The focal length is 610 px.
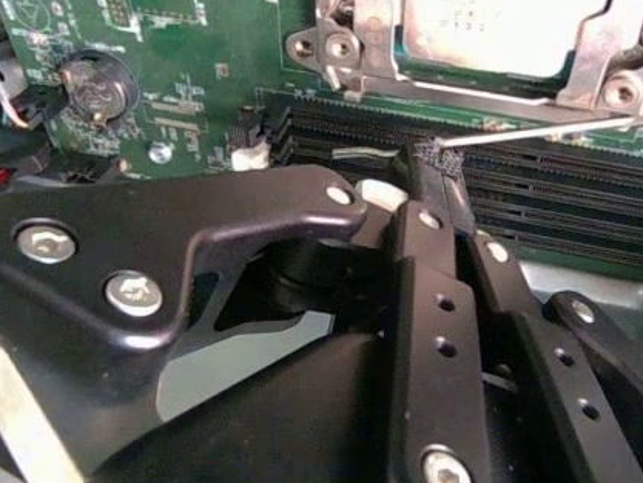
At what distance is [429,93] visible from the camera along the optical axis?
6.22 inches

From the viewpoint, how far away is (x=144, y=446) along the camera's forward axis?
6.3cm

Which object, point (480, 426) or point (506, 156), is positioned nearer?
point (480, 426)

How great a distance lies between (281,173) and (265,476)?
2.41 inches

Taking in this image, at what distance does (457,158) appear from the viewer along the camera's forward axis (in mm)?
153

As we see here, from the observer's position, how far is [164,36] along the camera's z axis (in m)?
0.174

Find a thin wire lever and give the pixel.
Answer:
(532,131)

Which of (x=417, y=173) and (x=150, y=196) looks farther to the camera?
(x=417, y=173)

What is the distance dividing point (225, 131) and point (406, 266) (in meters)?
0.110

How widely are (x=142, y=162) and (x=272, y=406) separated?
160mm

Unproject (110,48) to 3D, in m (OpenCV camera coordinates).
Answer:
(-0.062, -0.057, 0.184)

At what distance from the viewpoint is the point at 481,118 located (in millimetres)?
160

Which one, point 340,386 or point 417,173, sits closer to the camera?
point 340,386

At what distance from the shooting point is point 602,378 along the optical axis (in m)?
0.103

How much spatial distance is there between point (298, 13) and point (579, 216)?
0.096 m

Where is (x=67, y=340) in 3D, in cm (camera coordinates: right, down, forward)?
(-2.8, 1.1, 7.0)

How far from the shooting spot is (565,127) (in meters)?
0.151

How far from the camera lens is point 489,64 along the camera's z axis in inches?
5.49
